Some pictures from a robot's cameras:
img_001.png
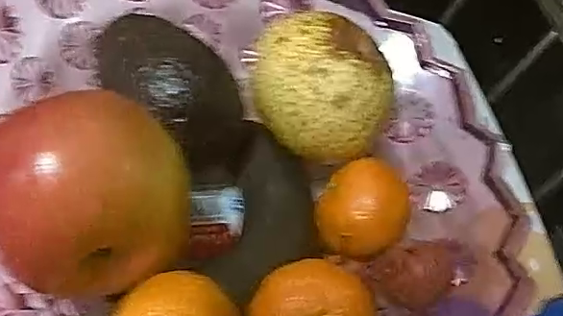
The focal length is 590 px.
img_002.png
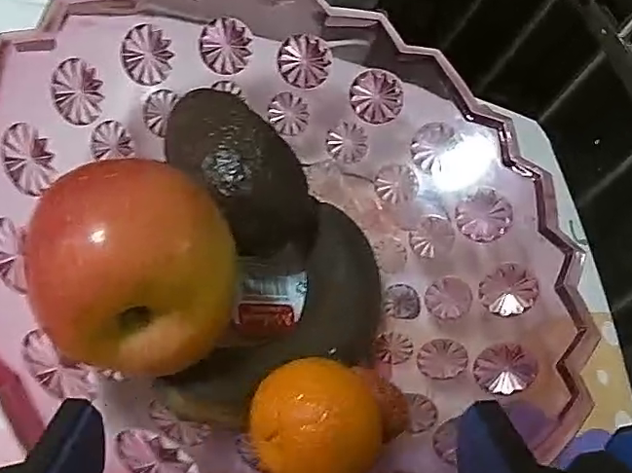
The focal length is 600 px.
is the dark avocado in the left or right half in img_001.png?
left

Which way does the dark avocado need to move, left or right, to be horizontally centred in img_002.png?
right

